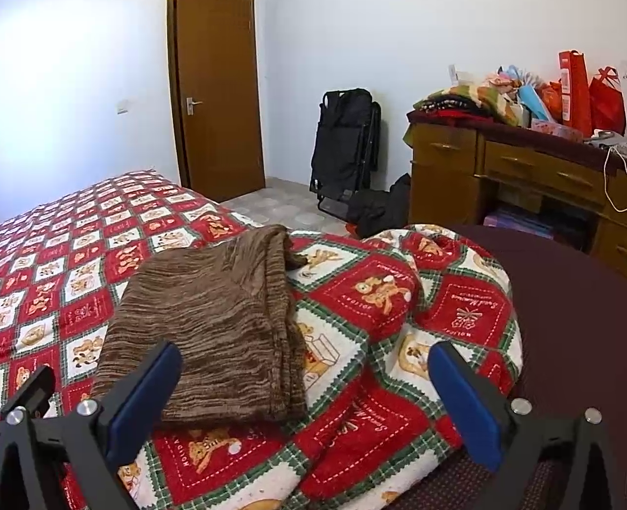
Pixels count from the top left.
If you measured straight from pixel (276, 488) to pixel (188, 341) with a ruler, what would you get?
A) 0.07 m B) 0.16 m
B
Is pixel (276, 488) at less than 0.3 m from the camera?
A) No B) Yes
B
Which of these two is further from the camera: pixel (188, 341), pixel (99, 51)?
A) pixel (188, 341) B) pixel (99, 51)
B
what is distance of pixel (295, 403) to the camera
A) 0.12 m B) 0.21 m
B
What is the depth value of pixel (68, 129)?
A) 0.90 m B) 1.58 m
B
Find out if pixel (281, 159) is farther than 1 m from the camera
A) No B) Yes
B
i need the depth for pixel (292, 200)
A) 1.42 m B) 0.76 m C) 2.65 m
C
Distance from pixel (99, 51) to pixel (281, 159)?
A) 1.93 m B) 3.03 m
A
